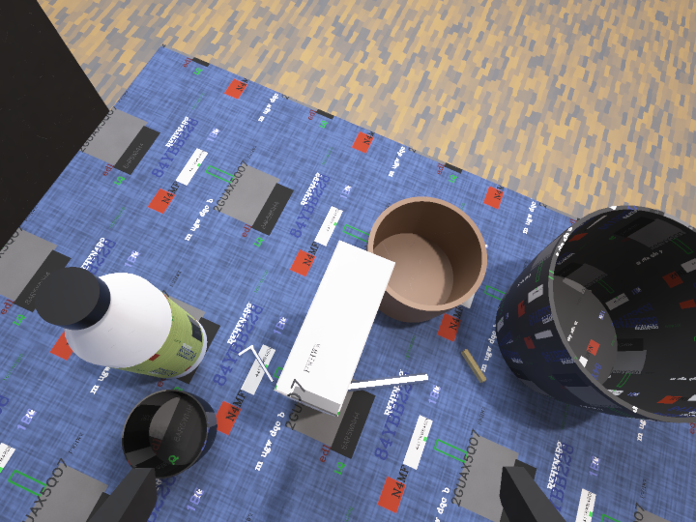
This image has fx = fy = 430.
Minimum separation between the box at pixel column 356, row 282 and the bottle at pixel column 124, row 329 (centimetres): 8
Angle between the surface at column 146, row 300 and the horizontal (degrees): 66
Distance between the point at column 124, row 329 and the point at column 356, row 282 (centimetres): 13
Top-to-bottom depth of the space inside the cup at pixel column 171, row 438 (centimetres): 5
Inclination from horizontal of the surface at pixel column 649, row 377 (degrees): 81
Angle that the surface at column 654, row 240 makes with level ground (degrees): 86
